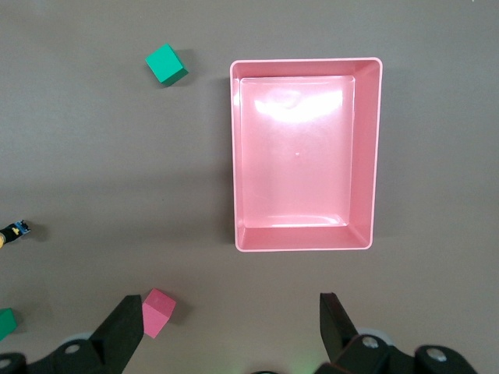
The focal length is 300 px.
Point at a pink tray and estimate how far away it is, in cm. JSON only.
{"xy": [306, 114], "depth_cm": 58.0}
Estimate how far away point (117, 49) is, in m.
0.560
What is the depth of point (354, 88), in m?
0.568
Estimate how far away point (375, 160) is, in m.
0.503
